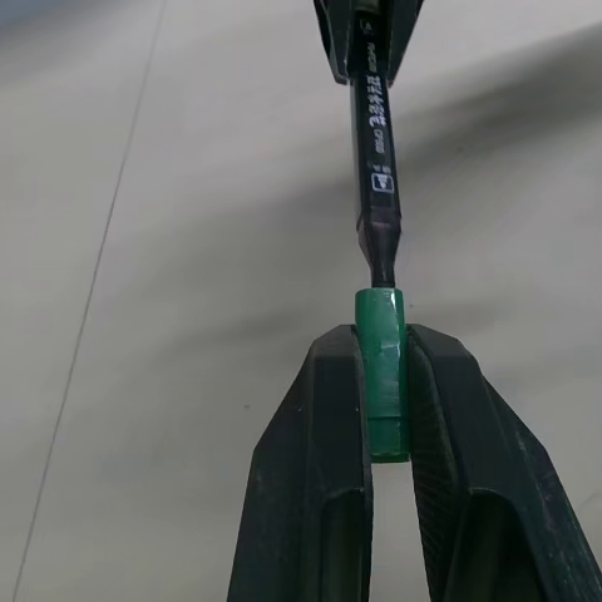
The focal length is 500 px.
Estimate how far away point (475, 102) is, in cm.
28.5
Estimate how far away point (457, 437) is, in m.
0.066
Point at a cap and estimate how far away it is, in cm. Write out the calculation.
Position in the image: (380, 370)
Edge pixels: (377, 287), (390, 462)
Size in the image = √((390 - 377)² + (462 - 287)²) = 175 px
Actual size ≈ 3.3 cm
Distance = focal length · actual size / size in the image = 500 · 3.3 / 175 = 9.4 cm
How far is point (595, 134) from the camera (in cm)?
24.9
